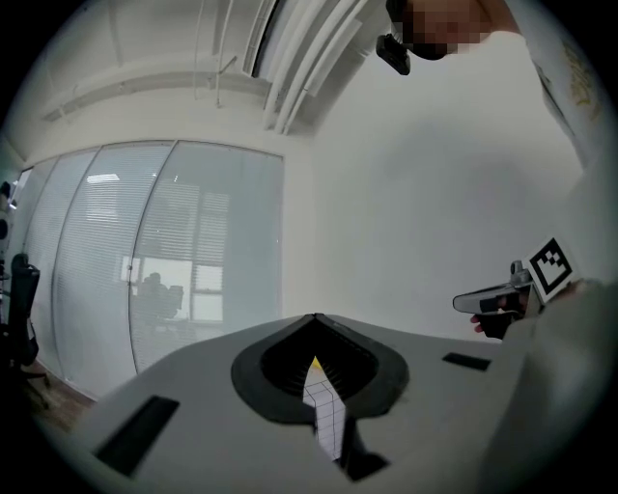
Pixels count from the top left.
From where the camera sits, does pixel x=421, y=233 lie nearer than pixel x=310, y=272? (yes/no)
=> yes
camera distance: pixel x=323, y=199 less than pixel x=407, y=209? (yes/no)
=> no
Work out whether pixel x=435, y=213 or pixel x=289, y=281 is the more distant one. Answer in a sentence.
=> Pixel x=289, y=281 lies farther out.
What distance is pixel x=295, y=298 from the camera at? Answer in a sentence.
=> It's roughly 40.0 in from the lens.
